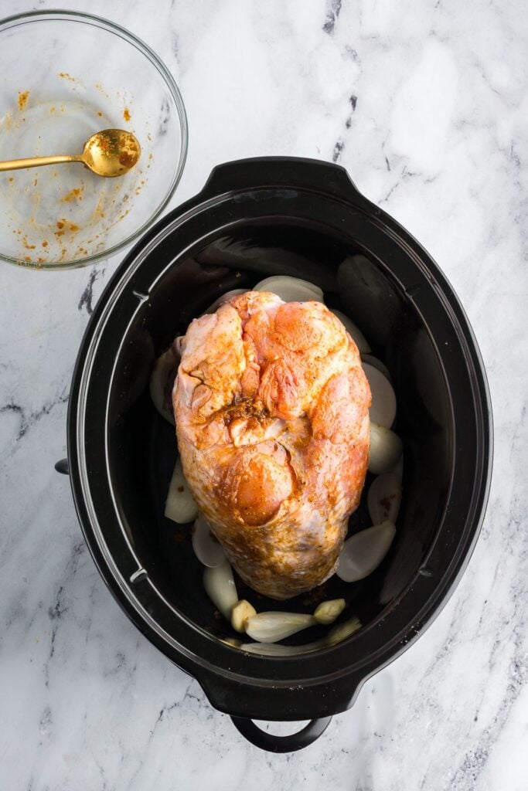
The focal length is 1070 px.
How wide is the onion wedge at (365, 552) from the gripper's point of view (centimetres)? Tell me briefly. To fit around the onion wedge at (365, 552), the fingers should spread 2.8 cm.
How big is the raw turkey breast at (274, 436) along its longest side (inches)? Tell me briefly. A ruler laid along the raw turkey breast at (274, 436) would read about 7.6 in.
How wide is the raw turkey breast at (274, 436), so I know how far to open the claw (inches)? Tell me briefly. Measured across, the raw turkey breast at (274, 436) comes to 4.7 in.
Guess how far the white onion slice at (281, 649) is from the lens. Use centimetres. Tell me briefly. The distance from the camera to the white onion slice at (281, 649) is 69.9 cm.
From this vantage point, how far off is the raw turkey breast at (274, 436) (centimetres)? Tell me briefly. Looking through the camera, the raw turkey breast at (274, 436) is about 67.4 cm away.
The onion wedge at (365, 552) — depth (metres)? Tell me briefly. The camera sees the onion wedge at (365, 552) at a depth of 0.744 m.
